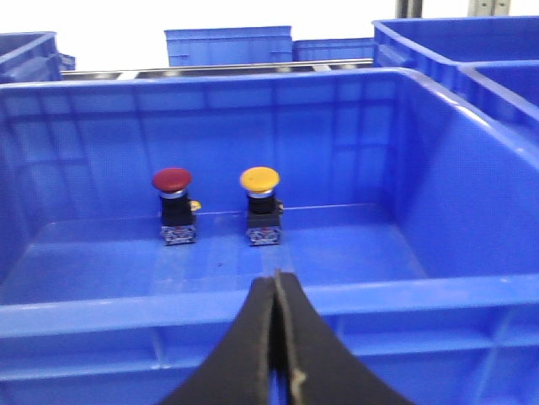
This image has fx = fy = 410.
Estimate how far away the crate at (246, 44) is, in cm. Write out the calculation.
Real span ~ 43.0 cm
Opposite edges: (167, 48), (291, 43)
Span in the image = sqrt((291 - 167)**2 + (48 - 43)**2) = 124 px
Depth = focal length * real span / span in the image = 410 * 43.0 / 124 = 142.2 cm
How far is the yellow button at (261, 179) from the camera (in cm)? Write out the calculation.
Real span ~ 3.8 cm
Opposite edges: (240, 179), (279, 179)
Span in the image = 279 - 240 = 39 px
Depth = focal length * real span / span in the image = 410 * 3.8 / 39 = 39.9 cm
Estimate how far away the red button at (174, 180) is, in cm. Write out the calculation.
Real span ~ 3.7 cm
Opposite edges: (152, 180), (190, 180)
Span in the image = 190 - 152 = 38 px
Depth = focal length * real span / span in the image = 410 * 3.7 / 38 = 39.9 cm
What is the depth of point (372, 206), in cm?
50.1
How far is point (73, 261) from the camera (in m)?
0.426
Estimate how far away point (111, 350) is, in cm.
16.1
